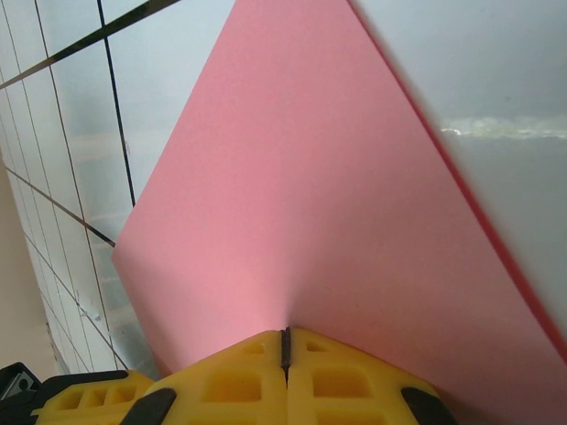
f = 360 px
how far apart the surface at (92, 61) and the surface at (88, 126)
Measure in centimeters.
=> 3.7 centimetres
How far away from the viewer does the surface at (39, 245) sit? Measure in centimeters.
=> 44.9 centimetres
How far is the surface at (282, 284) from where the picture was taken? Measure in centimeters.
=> 9.2 centimetres
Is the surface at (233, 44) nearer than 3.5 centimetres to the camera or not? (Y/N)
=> N
